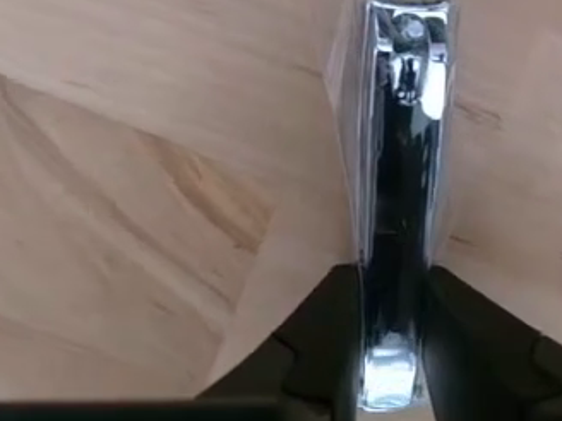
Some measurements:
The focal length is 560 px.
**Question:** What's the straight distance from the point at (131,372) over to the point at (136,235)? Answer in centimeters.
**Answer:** 2.8 cm.

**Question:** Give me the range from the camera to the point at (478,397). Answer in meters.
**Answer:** 0.069 m.

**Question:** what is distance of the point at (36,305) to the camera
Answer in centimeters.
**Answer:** 11.4 cm.

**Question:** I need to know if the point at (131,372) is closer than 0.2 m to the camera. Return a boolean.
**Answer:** True

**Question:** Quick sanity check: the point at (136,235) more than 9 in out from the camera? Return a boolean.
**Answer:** False

